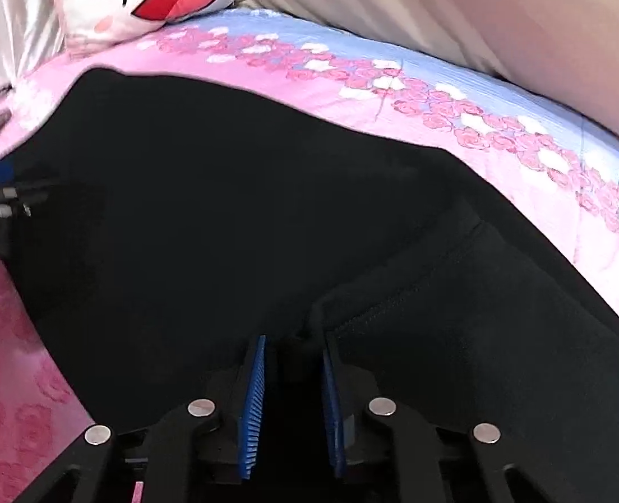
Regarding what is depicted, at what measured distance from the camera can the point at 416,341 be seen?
14.2 cm

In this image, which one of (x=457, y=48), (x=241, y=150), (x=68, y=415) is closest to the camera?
(x=68, y=415)

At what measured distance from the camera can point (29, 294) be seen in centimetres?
16.4

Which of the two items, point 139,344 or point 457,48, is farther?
point 457,48

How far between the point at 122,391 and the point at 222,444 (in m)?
0.098

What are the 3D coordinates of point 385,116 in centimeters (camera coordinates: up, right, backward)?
(12.0, 6.9, -28.9)

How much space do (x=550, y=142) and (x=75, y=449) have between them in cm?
41.2

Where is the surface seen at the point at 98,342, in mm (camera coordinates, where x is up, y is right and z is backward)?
(-48, -109, -150)

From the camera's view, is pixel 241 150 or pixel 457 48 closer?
pixel 241 150

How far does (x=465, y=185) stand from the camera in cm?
19.3

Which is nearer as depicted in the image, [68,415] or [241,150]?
[68,415]

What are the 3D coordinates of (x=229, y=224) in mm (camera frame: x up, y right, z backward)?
(15, -45, -190)

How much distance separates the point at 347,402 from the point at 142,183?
0.660 feet

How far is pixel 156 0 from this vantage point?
44.1 centimetres

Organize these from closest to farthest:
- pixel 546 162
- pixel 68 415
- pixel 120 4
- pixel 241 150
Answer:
pixel 68 415
pixel 241 150
pixel 546 162
pixel 120 4

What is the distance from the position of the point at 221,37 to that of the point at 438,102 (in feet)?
1.106

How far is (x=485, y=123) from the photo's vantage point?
0.966 ft

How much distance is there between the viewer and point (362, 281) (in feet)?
0.528

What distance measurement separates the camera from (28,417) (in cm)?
12.3

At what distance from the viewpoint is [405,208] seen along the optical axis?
0.608 feet

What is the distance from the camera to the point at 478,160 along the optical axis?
0.256 metres

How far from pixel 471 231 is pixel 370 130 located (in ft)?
0.459

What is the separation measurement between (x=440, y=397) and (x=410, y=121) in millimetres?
240
